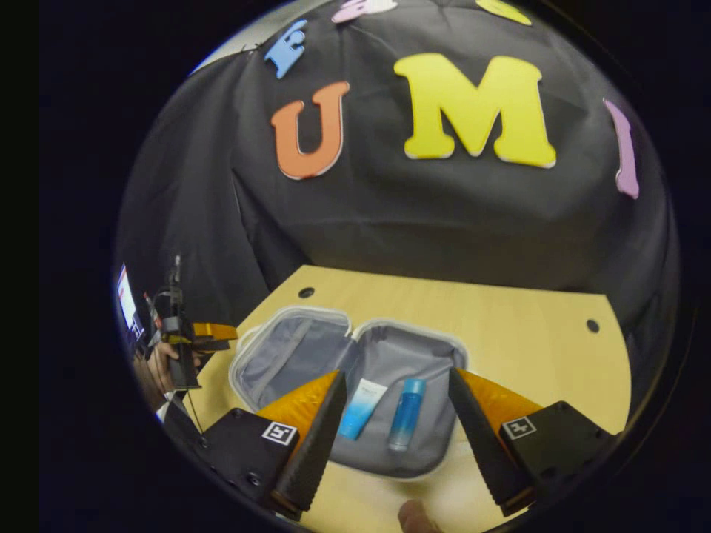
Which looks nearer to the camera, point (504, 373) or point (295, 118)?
point (504, 373)

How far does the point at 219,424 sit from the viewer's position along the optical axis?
0.066 m

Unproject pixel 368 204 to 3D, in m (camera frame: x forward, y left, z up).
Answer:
(0.613, -0.030, 0.183)

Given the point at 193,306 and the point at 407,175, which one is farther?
the point at 193,306

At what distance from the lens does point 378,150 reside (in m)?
0.524

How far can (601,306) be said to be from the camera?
1.245 feet

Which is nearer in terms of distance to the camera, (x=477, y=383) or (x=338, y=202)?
(x=477, y=383)

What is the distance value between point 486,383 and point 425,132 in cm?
56.5

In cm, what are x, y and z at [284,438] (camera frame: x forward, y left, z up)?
(6.4, 2.9, -6.8)

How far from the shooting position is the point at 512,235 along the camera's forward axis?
52.3cm

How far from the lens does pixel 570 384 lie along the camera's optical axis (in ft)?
0.849

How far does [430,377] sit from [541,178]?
1.866ft

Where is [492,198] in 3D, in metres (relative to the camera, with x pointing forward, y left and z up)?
(0.493, -0.317, 0.195)

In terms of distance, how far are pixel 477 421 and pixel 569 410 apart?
4.4 centimetres

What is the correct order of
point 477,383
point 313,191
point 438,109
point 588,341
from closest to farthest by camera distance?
point 477,383, point 588,341, point 438,109, point 313,191

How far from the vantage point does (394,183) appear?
1.862 ft

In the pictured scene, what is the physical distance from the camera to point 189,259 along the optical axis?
670 millimetres

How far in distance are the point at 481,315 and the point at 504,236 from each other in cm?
24.2

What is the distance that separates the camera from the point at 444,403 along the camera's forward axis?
315mm

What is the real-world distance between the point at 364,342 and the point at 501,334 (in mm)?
293

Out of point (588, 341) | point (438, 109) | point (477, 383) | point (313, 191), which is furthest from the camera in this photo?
point (313, 191)

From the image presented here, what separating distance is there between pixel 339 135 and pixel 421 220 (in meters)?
0.320

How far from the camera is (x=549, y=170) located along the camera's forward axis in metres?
0.399
